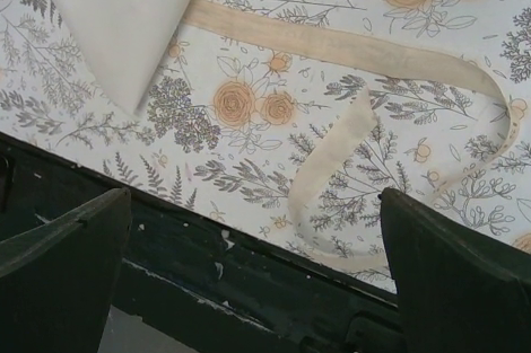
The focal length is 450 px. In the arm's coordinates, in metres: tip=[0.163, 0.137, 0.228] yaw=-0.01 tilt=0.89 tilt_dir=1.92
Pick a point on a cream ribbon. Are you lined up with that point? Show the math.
Cream ribbon: pixel (366, 53)
Going straight down, the gripper lands at: (370, 150)
Offset right in the image ≈ -0.003 m
Offset up in the image ≈ 0.074 m
Image right, in the arm's axes = (cos(yaw), sin(yaw)) = (cos(-0.01), sin(-0.01)) = (1.000, -0.010)
Image up, in the arm's axes = (-sin(yaw), cos(yaw)) = (0.010, 1.000)
Move = offset right × image right + offset up × image up = -0.003 × (1.000, -0.010) + 0.074 × (0.010, 1.000) = (-0.002, 0.074) m
Goal = tip + move = (0.163, 0.137) + (-0.002, 0.074) = (0.161, 0.211) m
Length of the move = √((-0.002)² + 0.074²) = 0.074 m
Lined up (within 0.02 m)? 0.074 ≥ 0.02, so no
